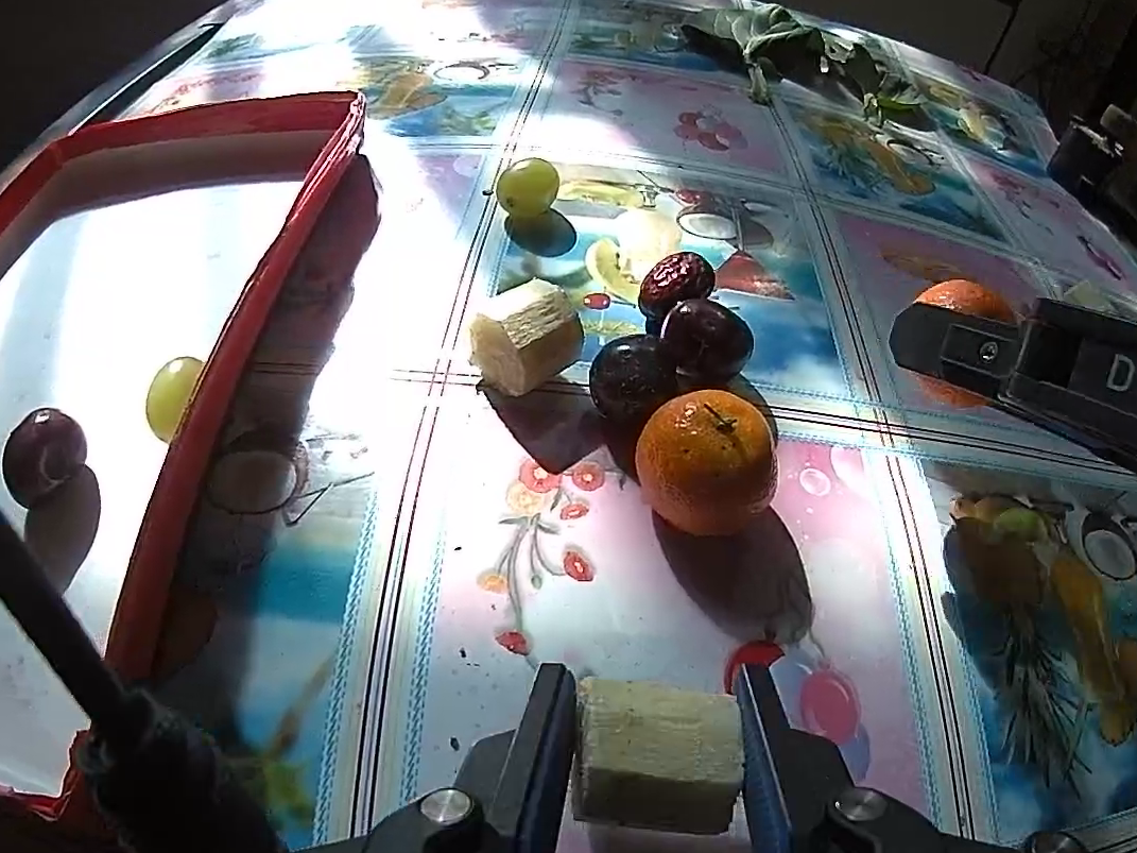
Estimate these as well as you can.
how wide the dark plum seen at x=704, y=338 is?
[A] 1.4 cm
[B] 2.7 cm
B
What is the distance between the camera and the green grape seen at x=528, y=189?
[A] 12.9 cm
[B] 22.3 cm
B
Measure the width of the banana chunk seen at x=528, y=333 from the image.
[A] 6.5 cm
[B] 12.8 cm
[C] 3.3 cm
C
The banana chunk seen at x=528, y=333 is how far from the camera?
[A] 34.8 cm
[B] 8.4 cm
[C] 17.1 cm
C
